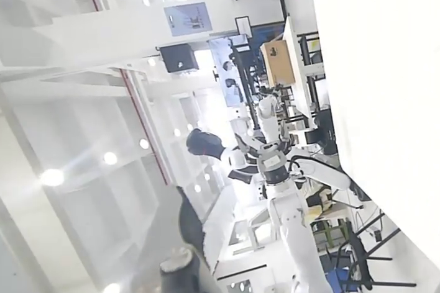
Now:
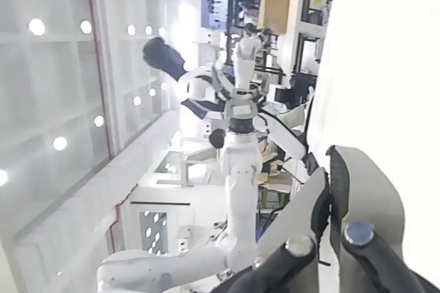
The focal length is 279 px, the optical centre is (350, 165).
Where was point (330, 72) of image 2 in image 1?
[339, 98]
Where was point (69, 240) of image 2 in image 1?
out of view
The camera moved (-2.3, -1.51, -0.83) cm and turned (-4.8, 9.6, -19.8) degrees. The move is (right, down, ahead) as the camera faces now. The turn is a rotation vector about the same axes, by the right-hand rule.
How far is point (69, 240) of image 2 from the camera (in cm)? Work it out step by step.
In image 1: out of view, so can't triangulate
Depth ≈ 374.5 cm
